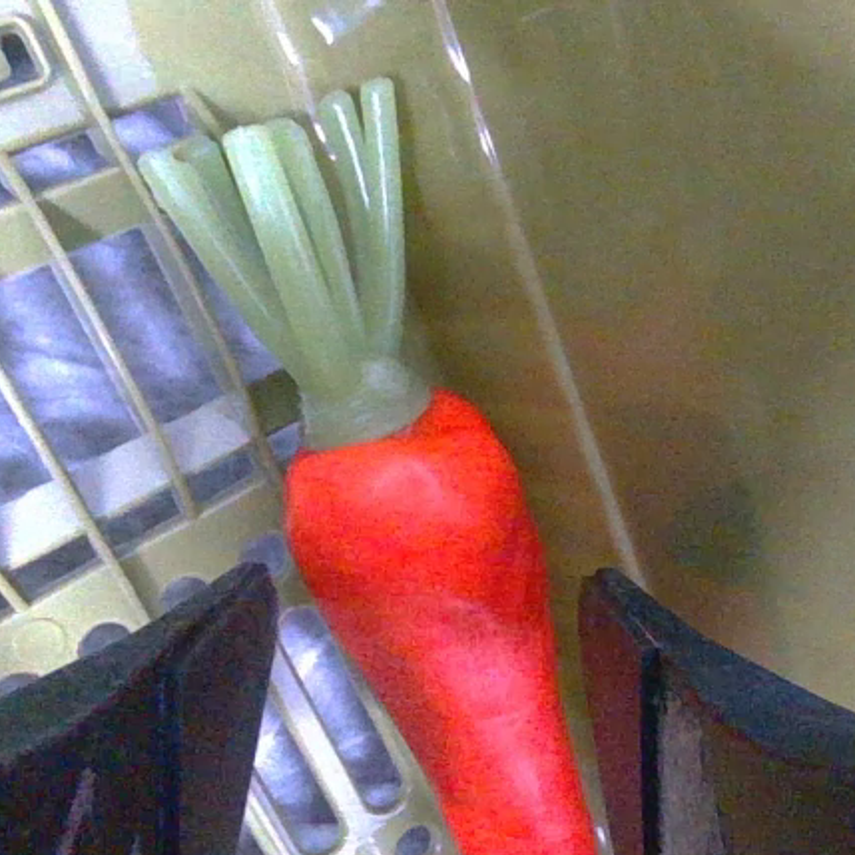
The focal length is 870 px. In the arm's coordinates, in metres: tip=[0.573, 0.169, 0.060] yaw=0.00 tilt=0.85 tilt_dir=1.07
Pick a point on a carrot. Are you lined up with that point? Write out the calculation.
Carrot: at (415, 547)
Spot straight below the gripper: (424, 582)
Gap right in the image ≈ -0.005 m
Gap up in the image ≈ 0.009 m
Image right, in the arm's axes = (cos(yaw), sin(yaw)) = (cos(0.00), sin(0.00)) = (1.000, 0.000)
Image up, in the arm's axes = (-sin(yaw), cos(yaw)) = (0.000, 1.000)
Move = gap right × image right + gap up × image up = -0.005 × (1.000, 0.000) + 0.009 × (0.000, 1.000) = (-0.005, 0.009) m
Target = tip + move = (0.573, 0.169) + (-0.005, 0.009) = (0.568, 0.178) m
Length of the move = √((-0.005)² + 0.009²) = 0.010 m
Lined up (within 0.02 m)? 0.010 < 0.02, so yes
